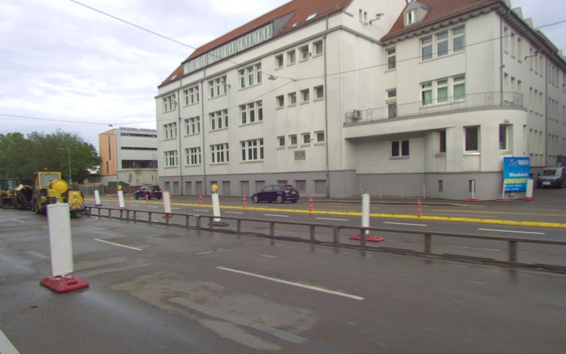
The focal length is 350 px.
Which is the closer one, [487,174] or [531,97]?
[487,174]

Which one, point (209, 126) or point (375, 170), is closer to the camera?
point (375, 170)

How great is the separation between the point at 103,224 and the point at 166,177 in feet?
110

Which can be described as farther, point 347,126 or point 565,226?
point 347,126

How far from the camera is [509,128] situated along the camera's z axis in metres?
22.9

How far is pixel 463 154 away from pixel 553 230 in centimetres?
1383

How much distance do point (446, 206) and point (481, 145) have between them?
4.48 m

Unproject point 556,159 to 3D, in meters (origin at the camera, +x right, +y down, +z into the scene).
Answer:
(30.47, -1.90, 40.28)

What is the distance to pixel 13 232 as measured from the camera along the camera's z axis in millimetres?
13740

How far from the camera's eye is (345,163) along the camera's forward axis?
94.8 ft

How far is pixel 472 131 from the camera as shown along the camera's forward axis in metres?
23.2

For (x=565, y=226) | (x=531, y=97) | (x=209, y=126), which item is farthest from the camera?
(x=209, y=126)

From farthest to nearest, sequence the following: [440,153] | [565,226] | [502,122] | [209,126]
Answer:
[209,126] → [440,153] → [502,122] → [565,226]

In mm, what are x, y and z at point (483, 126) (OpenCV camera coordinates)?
(12616, -3084, 22693)

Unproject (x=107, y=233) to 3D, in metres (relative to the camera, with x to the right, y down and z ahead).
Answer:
(-6.78, 2.10, 13.34)

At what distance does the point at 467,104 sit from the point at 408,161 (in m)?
6.38

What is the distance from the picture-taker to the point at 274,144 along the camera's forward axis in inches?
1340

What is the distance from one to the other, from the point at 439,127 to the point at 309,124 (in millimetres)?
10874

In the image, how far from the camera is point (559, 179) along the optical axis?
103ft

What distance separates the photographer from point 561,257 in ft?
24.8

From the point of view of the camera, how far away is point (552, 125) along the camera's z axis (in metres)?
39.1

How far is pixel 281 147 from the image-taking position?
117ft

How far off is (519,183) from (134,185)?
68855 mm
